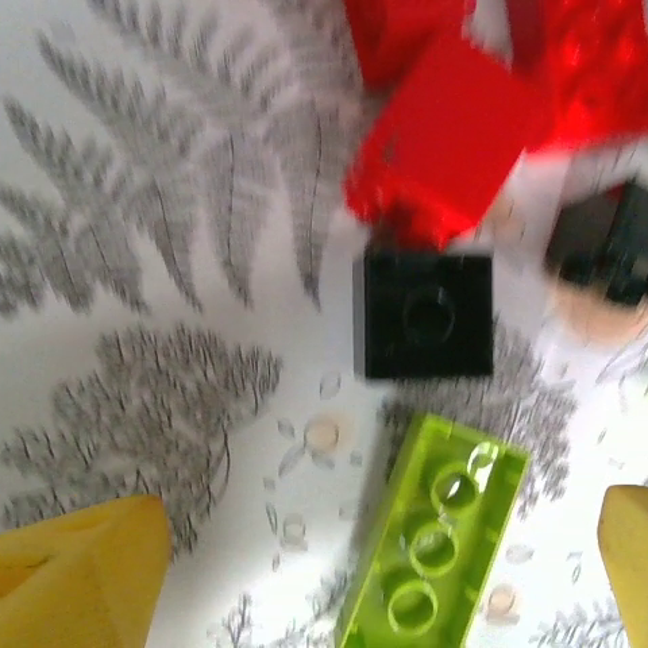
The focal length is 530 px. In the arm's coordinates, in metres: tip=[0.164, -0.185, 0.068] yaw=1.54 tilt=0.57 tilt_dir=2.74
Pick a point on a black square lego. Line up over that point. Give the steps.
Black square lego: pixel (424, 317)
Spot straight below the gripper: (340, 466)
Gap right in the image ≈ 0.017 m
Gap up in the image ≈ 0.039 m
Image right, in the arm's axes = (cos(yaw), sin(yaw)) = (cos(1.54), sin(1.54)) = (0.031, 1.000)
Image up, in the arm's axes = (-sin(yaw), cos(yaw)) = (-1.000, 0.031)
Move = gap right * image right + gap up * image up = 0.017 * (0.031, 1.000) + 0.039 * (-1.000, 0.031) = (-0.038, 0.018) m
Goal = tip + move = (0.164, -0.185) + (-0.038, 0.018) = (0.126, -0.167) m
Length of the move = sqrt((-0.038)^2 + 0.018^2) = 0.042 m
Lined up before the move (within 0.02 m)? 0.042 >= 0.02, so no
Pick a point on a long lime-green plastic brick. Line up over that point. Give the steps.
Long lime-green plastic brick: pixel (427, 559)
Spot straight below the gripper: (340, 466)
Gap right in the image ≈ 0.021 m
Gap up in the image ≈ -0.023 m
Image right, in the arm's axes = (cos(yaw), sin(yaw)) = (cos(1.54), sin(1.54)) = (0.031, 1.000)
Image up, in the arm's axes = (-sin(yaw), cos(yaw)) = (-1.000, 0.031)
Move = gap right * image right + gap up * image up = 0.021 * (0.031, 1.000) + (-0.023) * (-1.000, 0.031) = (0.024, 0.020) m
Goal = tip + move = (0.164, -0.185) + (0.024, 0.020) = (0.188, -0.165) m
Length of the move = sqrt(0.024^2 + 0.020^2) = 0.031 m
Lined up before the move (within 0.02 m)? 0.031 >= 0.02, so no
